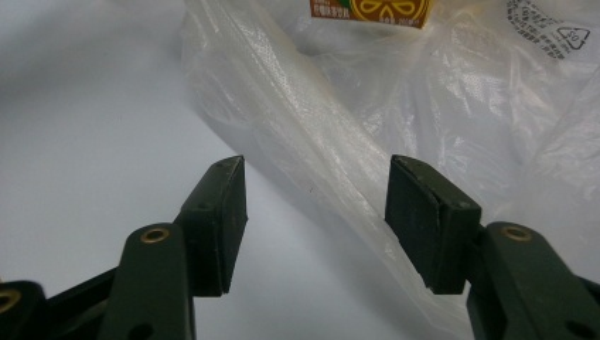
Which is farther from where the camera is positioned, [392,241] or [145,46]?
[145,46]

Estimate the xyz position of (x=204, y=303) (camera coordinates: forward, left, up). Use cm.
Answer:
(16.0, 5.0, -7.0)

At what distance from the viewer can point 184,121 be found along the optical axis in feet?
0.692

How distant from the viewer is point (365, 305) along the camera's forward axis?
0.469 ft

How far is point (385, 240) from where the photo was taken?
0.146m

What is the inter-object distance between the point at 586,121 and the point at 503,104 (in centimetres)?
3.7

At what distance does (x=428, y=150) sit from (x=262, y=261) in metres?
0.106

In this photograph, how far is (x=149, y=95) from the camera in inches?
8.96

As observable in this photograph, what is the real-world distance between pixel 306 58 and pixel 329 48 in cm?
1.8

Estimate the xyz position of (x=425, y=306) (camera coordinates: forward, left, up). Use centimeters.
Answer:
(13.1, -5.4, -5.9)

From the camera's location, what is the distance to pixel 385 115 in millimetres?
179

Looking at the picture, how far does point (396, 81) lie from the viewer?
0.616 feet

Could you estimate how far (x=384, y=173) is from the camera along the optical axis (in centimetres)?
16.3

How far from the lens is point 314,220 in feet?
0.540

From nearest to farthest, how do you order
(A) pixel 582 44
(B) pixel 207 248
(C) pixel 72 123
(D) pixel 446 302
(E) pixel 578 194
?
1. (B) pixel 207 248
2. (D) pixel 446 302
3. (E) pixel 578 194
4. (A) pixel 582 44
5. (C) pixel 72 123

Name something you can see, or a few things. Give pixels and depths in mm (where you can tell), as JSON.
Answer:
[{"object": "carton", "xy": [371, 12]}, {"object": "bag", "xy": [304, 142], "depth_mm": 177}]

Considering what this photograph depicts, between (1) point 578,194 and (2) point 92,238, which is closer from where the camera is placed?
(1) point 578,194

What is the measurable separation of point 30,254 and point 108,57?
16.0 centimetres
